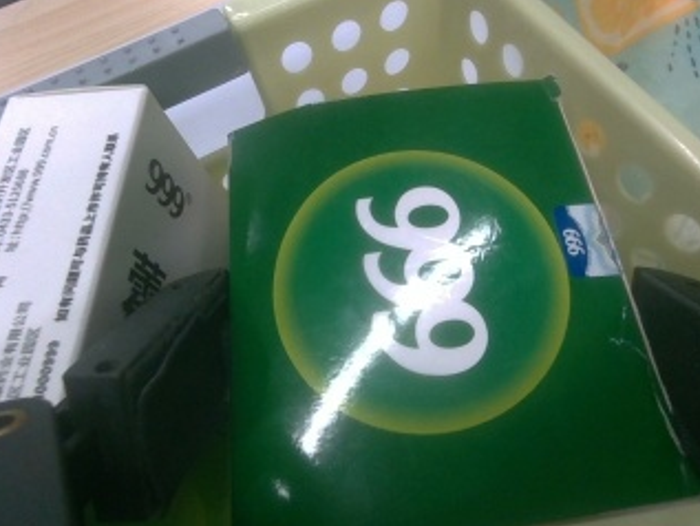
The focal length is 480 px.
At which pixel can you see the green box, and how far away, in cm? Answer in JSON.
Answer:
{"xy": [444, 319], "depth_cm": 7.7}

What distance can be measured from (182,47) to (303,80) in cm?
3.3

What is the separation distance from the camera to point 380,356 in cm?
7.5

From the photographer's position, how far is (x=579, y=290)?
0.077m

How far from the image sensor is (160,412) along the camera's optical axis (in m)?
0.063

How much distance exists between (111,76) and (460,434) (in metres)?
0.109

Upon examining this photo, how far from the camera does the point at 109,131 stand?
92 millimetres

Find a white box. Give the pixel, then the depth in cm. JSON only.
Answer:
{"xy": [58, 239], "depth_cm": 8.3}

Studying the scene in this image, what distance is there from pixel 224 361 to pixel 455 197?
4.9 cm

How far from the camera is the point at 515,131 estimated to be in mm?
90

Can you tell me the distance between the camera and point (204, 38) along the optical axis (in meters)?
0.117

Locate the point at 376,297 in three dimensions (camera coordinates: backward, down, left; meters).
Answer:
(-0.079, 0.006, -0.005)

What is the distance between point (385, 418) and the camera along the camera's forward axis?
0.237 ft

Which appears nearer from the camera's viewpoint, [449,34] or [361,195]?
[361,195]

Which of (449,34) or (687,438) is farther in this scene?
(449,34)

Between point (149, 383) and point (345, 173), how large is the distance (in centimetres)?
4.8

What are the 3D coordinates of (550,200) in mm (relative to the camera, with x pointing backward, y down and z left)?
(-83, -11, -36)

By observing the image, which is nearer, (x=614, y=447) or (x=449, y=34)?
(x=614, y=447)

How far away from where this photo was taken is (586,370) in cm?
7.2
